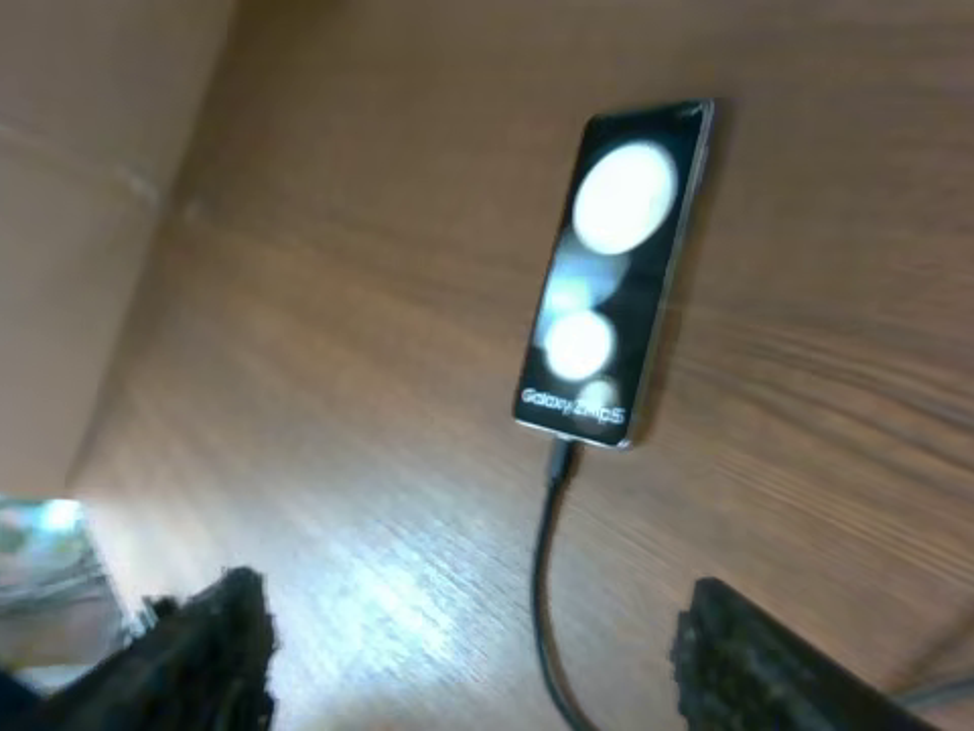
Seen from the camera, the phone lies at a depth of 13 inches.
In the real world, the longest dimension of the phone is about 7 inches.
